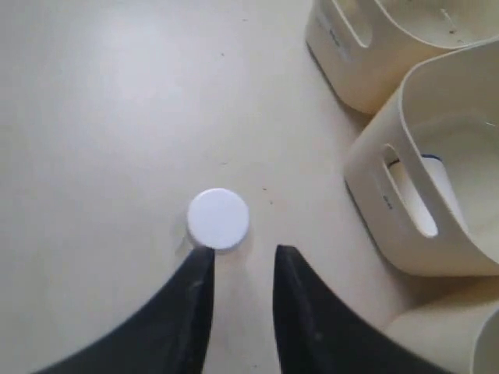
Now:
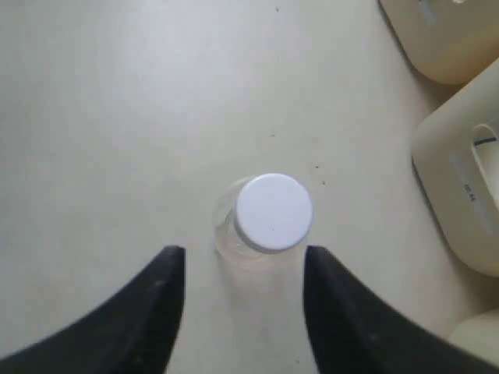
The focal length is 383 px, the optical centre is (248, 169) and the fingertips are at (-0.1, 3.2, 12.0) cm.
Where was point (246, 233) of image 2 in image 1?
[196, 238]
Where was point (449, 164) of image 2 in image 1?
[370, 180]
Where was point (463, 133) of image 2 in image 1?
[376, 153]
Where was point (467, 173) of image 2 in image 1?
[384, 187]
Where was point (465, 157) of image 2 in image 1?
[381, 174]
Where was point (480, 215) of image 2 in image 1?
[398, 220]
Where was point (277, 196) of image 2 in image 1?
[220, 206]
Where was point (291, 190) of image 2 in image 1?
[231, 201]
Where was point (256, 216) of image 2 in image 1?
[203, 224]
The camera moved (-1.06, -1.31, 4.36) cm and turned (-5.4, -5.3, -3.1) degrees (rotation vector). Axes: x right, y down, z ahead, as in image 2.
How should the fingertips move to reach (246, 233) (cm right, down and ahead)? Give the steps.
In image 1: (196, 238)
Lens distortion: small
Without the rotation = (196, 238) rotated by (5.4, 5.3, 3.1) degrees = (230, 199)
Shift in y = 199 - 233 = -34 px
Pixels from centre = 199 - 169 = 30 px
Depth = (focal length * move down - pixels from centre * move ahead) / shift = (383 * (-1.31) - 30 * 4.36) / (-34) = (-501.73 - 130.8) / (-34) = -632.53 / (-34) = 18.6 cm
Right of the camera = (x - centre x) * depth / focal length = (246 - 248) * 18.6 / 383 = -0.1 cm
Down from the camera = (y - centre y) * depth / focal length = (233 - 169) * 18.6 / 383 = 3.1 cm
From the fingertips = (right, down, depth) - fingertips = (-0.1, 3.1, 18.6) - (-0.1, 3.2, 12.0) = (0.0, -0.1, 6.6) cm
Between the fingers? no
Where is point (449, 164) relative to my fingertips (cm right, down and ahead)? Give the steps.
In image 1: (370, 180)
Lens distortion: small
Without the rotation = (370, 180) rotated by (5.4, 5.3, 3.1) degrees = (411, 151)
Shift in x = 411 - 449 = -38 px
Pixels from centre = 411 - 248 = 163 px
Depth = (focal length * move right - pixels from centre * move ahead) / shift = (383 * (-1.06) - 163 * 4.36) / (-38) = (-405.98 - 710.68) / (-38) = -1116.66 / (-38) = 29.4 cm
Right of the camera ≈ 15.2 cm
Down from the camera ≈ -0.4 cm
From the fingertips = (right, down, depth) - fingertips = (15.2, -0.4, 29.4) - (-0.1, 3.2, 12.0) = (15.3, -3.6, 17.4) cm
Between the fingers? no
